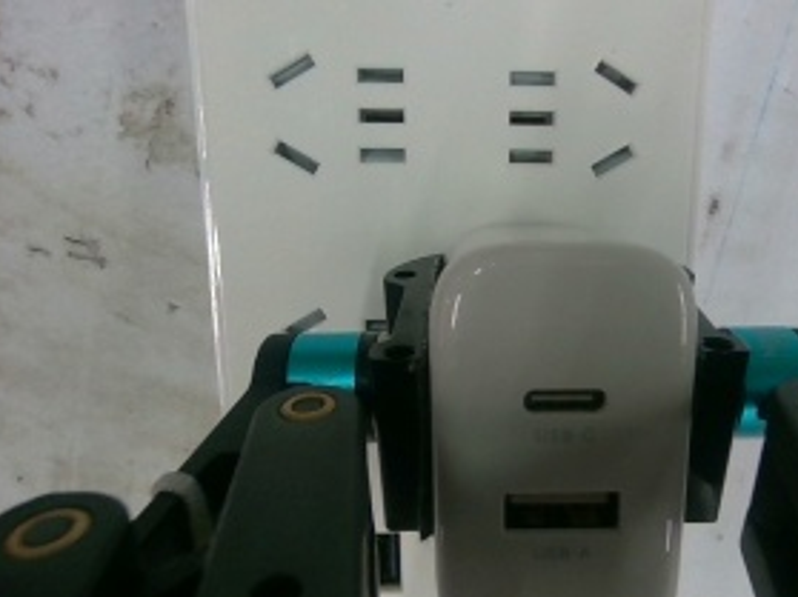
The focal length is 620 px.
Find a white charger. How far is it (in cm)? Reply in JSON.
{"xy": [556, 458], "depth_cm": 7.7}
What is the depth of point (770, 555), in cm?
7.4
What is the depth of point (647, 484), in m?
0.08
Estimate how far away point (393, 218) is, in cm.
10.7
